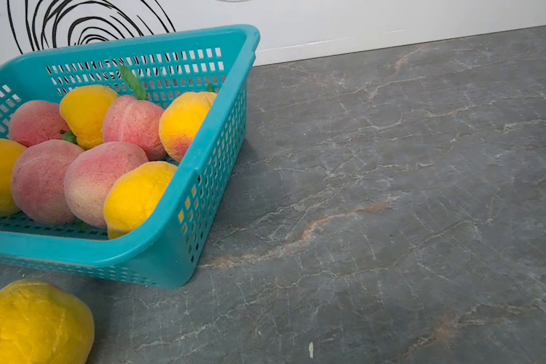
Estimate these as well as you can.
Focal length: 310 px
Which is farther from the gripper's fingertips, the pink-red fuzzy toy peach at [101, 164] or the pink peach at [132, 116]?
Answer:
the pink peach
Relative to the photo, should the pink peach at [132, 116] be pushed down or up so it arrives at the teal basket at [218, 49]?
Answer:
up
I need the teal basket at [218, 49] at the pink-red fuzzy toy peach at [101, 164]. Do I move it left or right in the picture?
Answer:
left
